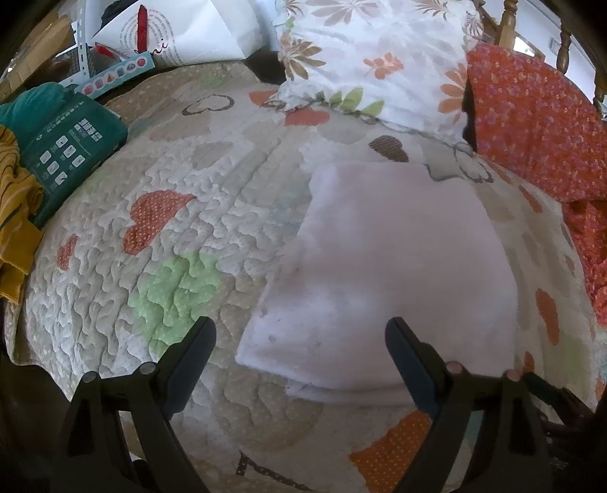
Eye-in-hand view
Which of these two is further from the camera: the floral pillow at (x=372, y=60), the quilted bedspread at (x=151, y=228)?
The floral pillow.

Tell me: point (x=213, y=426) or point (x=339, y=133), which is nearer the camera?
Point (x=213, y=426).

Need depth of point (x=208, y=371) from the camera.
0.140 meters.

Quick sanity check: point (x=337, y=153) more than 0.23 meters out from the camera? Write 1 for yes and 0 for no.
1

